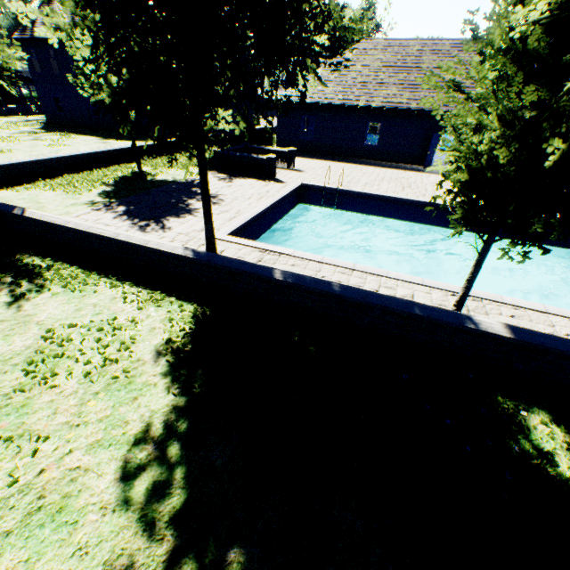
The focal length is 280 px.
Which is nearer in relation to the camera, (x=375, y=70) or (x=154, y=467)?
(x=154, y=467)

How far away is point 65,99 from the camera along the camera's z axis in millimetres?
28844

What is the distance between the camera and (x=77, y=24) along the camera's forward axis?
14.1ft

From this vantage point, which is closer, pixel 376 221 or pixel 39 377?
pixel 39 377

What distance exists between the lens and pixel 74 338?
4.77 metres

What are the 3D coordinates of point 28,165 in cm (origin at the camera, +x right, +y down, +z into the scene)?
(-1090, -508, 1209)

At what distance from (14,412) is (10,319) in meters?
2.27

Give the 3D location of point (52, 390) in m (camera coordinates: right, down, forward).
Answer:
(-3.21, 1.46, 3.95)

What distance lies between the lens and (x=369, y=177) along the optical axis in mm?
16609

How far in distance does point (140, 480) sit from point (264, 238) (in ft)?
31.2

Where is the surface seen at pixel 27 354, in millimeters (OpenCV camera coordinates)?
(-4029, 1078, 4453)

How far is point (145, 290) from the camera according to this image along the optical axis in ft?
19.8

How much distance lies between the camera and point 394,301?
187 inches

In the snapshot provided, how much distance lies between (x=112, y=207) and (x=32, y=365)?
24.5 ft

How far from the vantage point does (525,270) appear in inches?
457

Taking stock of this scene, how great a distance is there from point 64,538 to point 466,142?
24.5 ft

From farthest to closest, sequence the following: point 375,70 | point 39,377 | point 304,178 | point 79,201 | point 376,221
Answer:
point 375,70
point 304,178
point 376,221
point 79,201
point 39,377

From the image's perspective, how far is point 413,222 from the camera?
44.3 ft

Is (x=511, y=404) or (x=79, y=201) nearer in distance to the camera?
(x=511, y=404)

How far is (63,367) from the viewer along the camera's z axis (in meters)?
4.28

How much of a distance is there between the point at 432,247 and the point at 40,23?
4060 centimetres

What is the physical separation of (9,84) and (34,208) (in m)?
3.70

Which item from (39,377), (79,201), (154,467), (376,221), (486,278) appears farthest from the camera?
(376,221)
